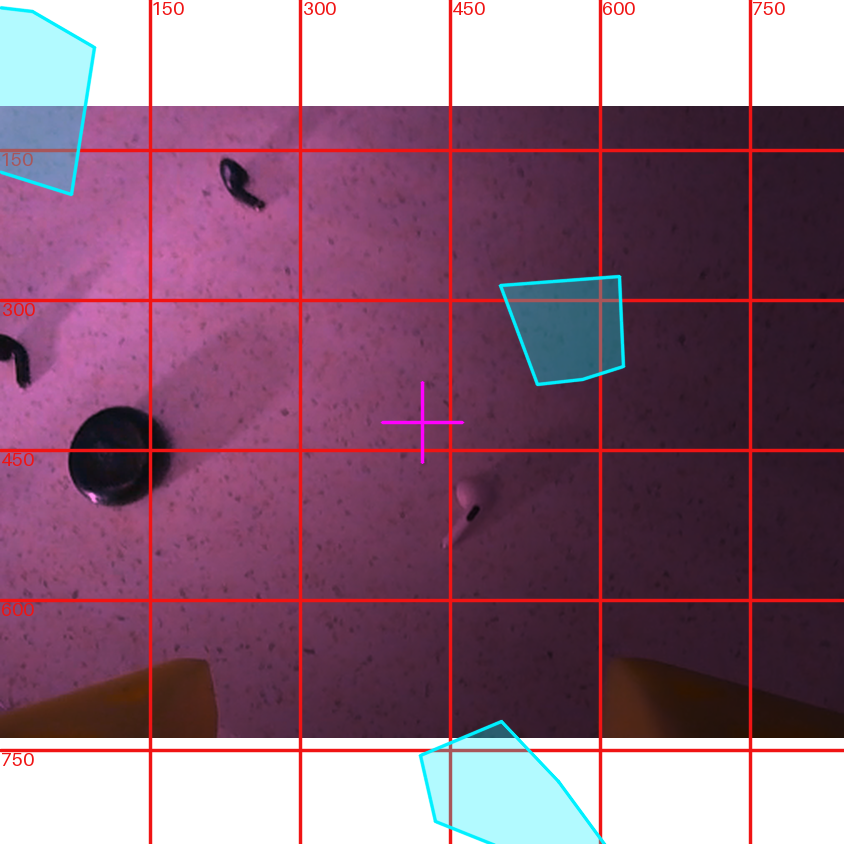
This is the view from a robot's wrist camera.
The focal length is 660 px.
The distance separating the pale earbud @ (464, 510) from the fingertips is 18.4 centimetres.
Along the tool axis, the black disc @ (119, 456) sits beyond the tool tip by 20.7 centimetres.
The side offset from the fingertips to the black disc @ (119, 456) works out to 13.4 centimetres to the left.
